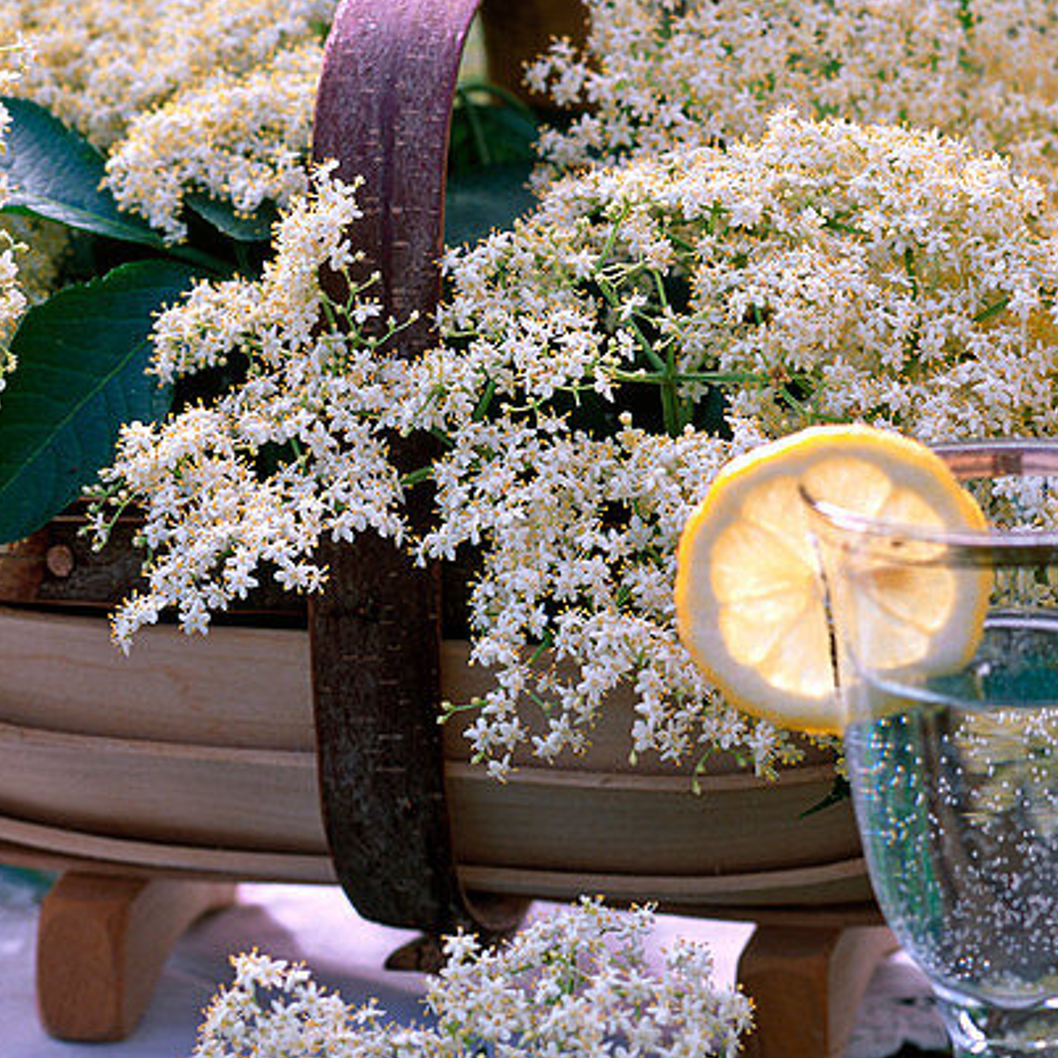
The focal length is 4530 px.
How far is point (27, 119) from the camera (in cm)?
104.9
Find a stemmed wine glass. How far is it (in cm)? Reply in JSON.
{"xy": [1022, 904], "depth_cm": 81.3}
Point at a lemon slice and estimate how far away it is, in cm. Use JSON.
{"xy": [782, 569], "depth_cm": 85.6}
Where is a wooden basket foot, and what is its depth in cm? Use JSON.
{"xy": [111, 946], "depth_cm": 108.2}
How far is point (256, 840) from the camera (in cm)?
105.1
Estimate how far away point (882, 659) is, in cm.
81.1
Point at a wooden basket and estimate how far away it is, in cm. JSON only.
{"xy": [332, 667], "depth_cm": 96.2}
